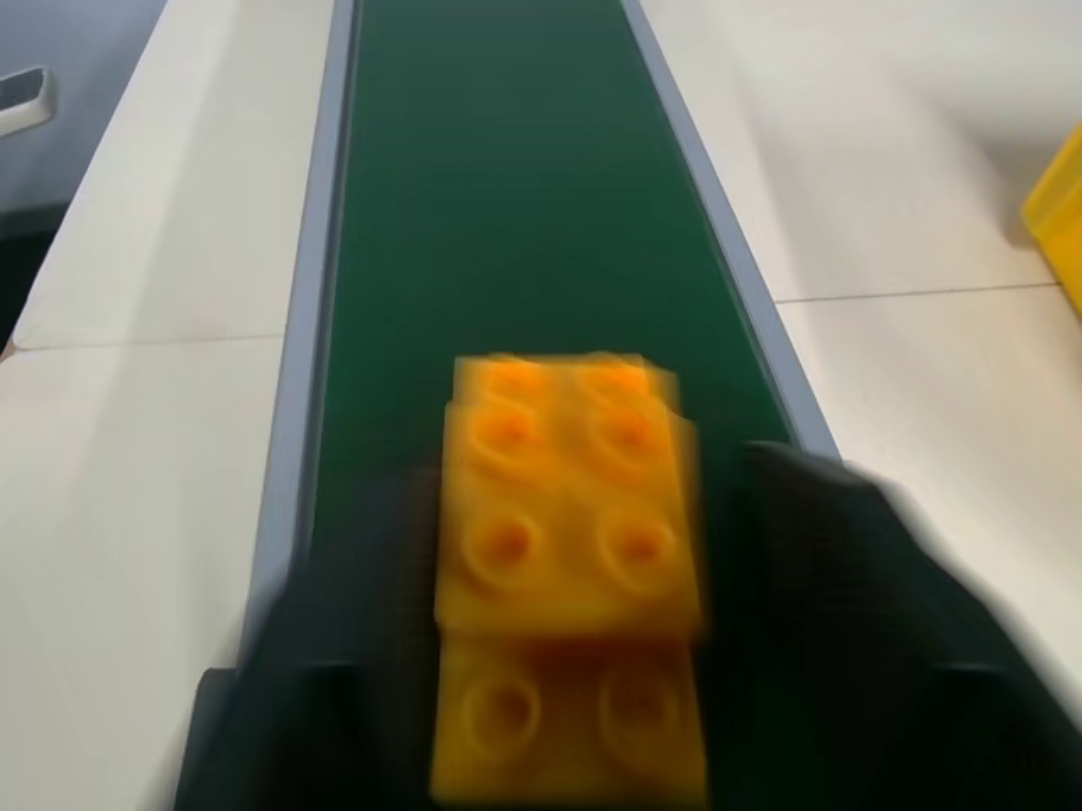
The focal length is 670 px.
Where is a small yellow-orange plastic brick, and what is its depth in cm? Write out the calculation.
Location: (568, 558)
Edges: (443, 495), (689, 498)
Span in pixels = sqrt((689 - 443)**2 + (498 - 495)**2) = 246 px
True span ~ 3.3 cm
Depth = focal length * true span / span in pixels = 670 * 3.3 / 246 = 9.0 cm
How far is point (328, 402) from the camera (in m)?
0.110
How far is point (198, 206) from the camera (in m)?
0.257
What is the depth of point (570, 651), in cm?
7.9
